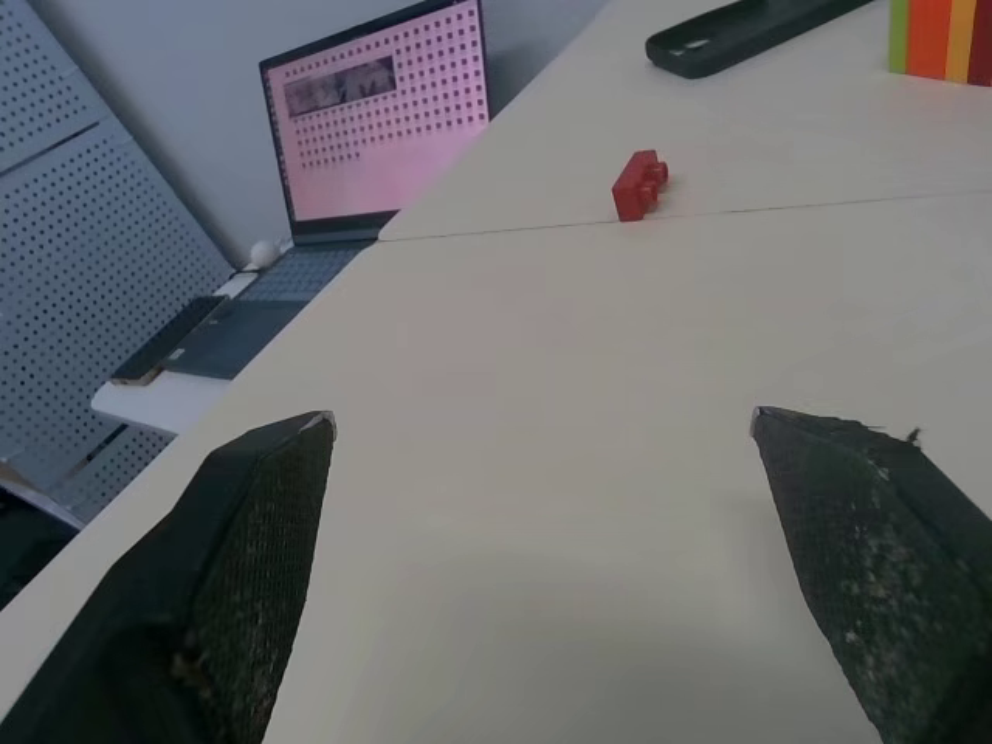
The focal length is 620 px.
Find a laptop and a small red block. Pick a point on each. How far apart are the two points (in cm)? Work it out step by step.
Laptop: at (366, 124), depth ≈ 83.1 cm
Small red block: at (639, 185), depth ≈ 28.9 cm
Gap in the image plane ≈ 35.1 cm
Depth gap = 83.1 − 28.9 = 54.2 cm
Straight-line distance = √(gap in the image plane² + depth gap²) = √(35.1² + 54.2²) = 64.6 cm
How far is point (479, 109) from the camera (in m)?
0.743
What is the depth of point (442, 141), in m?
0.791
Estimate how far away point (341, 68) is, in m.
0.804
